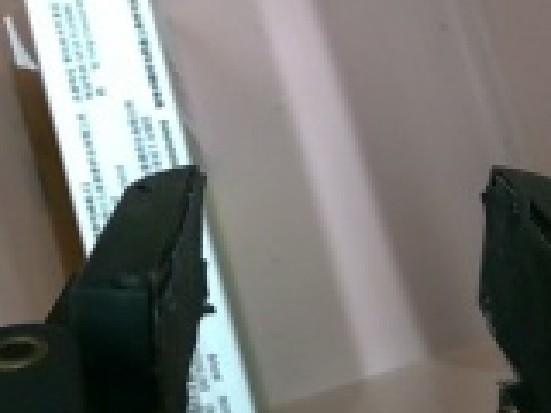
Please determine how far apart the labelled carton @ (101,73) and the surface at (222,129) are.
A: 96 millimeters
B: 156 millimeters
A

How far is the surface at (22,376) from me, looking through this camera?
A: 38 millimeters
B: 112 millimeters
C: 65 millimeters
C

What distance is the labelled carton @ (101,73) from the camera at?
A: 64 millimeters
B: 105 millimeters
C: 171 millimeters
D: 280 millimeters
C

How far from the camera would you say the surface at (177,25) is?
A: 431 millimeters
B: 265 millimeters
B

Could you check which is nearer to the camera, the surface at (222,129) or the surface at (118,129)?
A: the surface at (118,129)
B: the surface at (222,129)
A

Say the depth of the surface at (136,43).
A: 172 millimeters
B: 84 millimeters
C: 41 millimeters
A

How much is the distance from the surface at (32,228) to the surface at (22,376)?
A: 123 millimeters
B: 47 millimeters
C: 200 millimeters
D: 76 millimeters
A

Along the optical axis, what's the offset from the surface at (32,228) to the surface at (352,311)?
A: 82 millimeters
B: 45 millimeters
A

